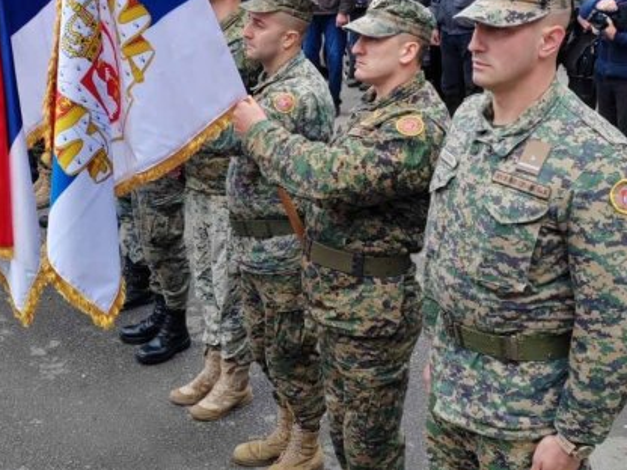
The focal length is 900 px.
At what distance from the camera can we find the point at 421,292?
119 inches

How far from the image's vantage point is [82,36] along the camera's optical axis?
117 inches

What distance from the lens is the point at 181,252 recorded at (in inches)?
181

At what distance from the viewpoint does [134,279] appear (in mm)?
5274

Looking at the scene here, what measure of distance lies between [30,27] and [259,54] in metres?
0.94

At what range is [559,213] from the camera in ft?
7.16

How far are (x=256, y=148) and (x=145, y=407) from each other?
1977mm

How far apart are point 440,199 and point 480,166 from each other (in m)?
0.17

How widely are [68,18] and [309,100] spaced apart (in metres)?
0.90

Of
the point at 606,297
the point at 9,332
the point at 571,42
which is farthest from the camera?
the point at 571,42

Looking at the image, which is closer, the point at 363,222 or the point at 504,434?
the point at 504,434

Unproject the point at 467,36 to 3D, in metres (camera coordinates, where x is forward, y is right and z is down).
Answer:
(7.81, 1.33, -1.71)

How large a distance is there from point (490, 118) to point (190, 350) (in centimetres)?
279

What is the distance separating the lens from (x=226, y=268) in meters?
3.95

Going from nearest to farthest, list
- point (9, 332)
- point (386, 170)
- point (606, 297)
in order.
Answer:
point (606, 297)
point (386, 170)
point (9, 332)

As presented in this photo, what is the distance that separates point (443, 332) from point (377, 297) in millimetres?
435

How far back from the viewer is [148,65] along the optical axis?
300 cm

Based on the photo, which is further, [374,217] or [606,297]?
[374,217]

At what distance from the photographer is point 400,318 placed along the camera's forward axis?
116 inches

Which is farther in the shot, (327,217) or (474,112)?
(327,217)

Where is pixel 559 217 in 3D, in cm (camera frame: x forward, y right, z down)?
(218, 58, -4)

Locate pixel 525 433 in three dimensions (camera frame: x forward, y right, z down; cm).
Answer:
(232, 52, 49)

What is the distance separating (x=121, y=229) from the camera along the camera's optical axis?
17.2 ft
